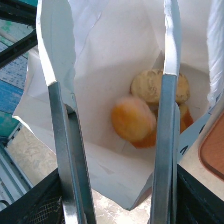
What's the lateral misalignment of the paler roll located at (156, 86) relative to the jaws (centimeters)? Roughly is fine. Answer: Best guess: 6cm to the right.
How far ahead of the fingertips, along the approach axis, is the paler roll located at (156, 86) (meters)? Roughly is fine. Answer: 0.20m along the approach axis.
